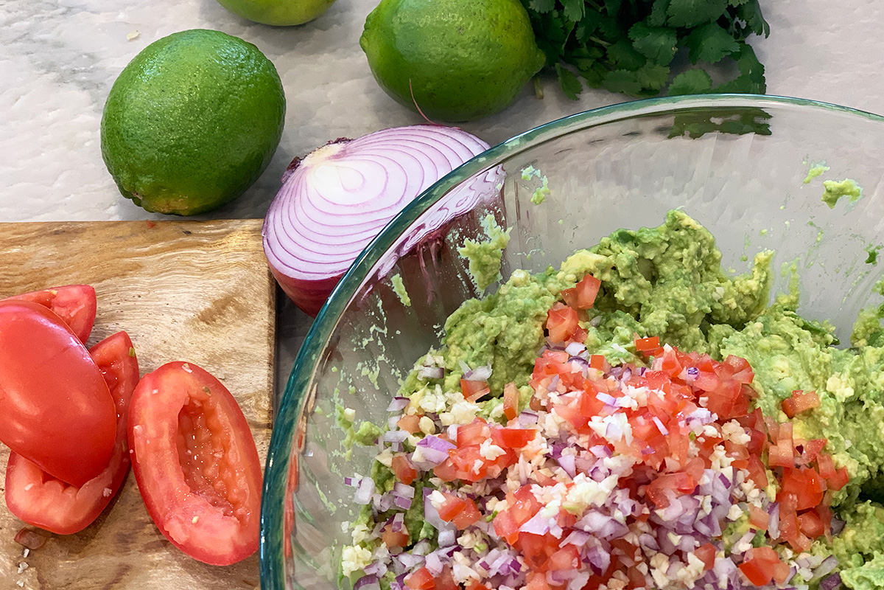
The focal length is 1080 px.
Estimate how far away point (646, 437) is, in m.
0.275
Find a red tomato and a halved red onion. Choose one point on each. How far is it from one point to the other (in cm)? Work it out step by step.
Red tomato: pixel (196, 462), depth ≈ 34.8 cm
Halved red onion: pixel (352, 200), depth ≈ 37.0 cm
Gap in the image plane ≈ 9.9 cm
Depth gap = 37.0 - 34.8 = 2.2 cm
Straight-line distance = √(gap in the image plane² + depth gap²) = √(9.9² + 2.2²) = 10.1 cm
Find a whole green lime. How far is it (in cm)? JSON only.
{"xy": [193, 121], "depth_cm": 35.4}
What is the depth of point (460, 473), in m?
0.284
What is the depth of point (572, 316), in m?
0.310
